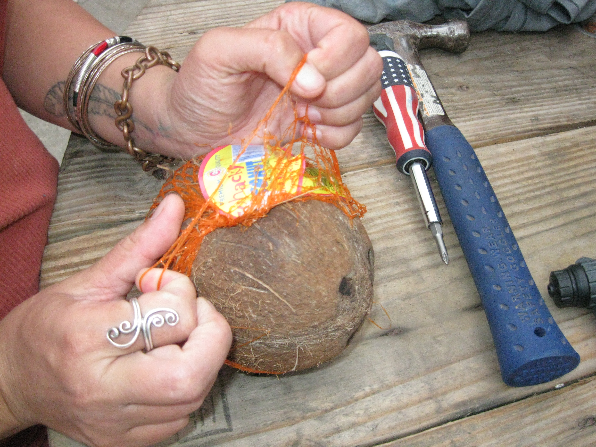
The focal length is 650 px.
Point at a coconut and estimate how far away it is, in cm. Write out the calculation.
Location: (288, 285)
Endpoints: (227, 321), (369, 239)
Apparent size = √((369 − 227)² + (321 − 239)²) = 164 px
Physical size ≈ 10.0 cm
Depth = focal length × physical size ÷ apparent size = 650 × 10.0 ÷ 164 = 39.6 cm
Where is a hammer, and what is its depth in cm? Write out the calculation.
Location: (481, 220)
Endpoints: (404, 20), (544, 381)
Apparent size = √((544 − 404)² + (381 − 20)²) = 387 px
Physical size ≈ 27.4 cm
Depth = focal length × physical size ÷ apparent size = 650 × 27.4 ÷ 387 = 46.0 cm
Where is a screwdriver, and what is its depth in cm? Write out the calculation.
Location: (406, 133)
Endpoints: (378, 34), (446, 263)
Apparent size = √((446 − 378)² + (263 − 34)²) = 239 px
Physical size ≈ 18.5 cm
Depth = focal length × physical size ÷ apparent size = 650 × 18.5 ÷ 239 = 50.3 cm
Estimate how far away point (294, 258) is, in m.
0.389
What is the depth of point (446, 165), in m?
0.487
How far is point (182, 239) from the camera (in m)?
0.401
